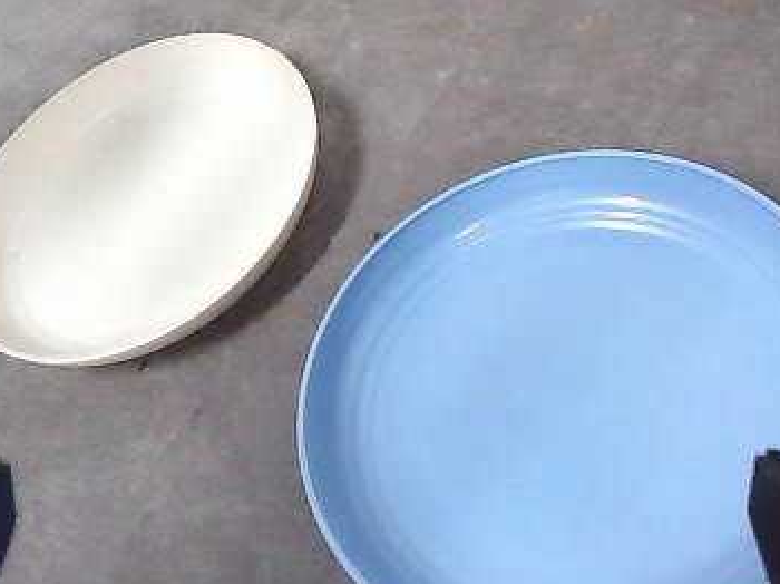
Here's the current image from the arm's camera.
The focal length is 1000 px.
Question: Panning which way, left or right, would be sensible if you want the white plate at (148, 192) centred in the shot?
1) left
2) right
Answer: 1

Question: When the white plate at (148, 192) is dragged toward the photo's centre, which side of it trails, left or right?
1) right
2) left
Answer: 2

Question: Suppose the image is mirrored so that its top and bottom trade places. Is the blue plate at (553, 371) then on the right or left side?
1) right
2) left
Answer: 1

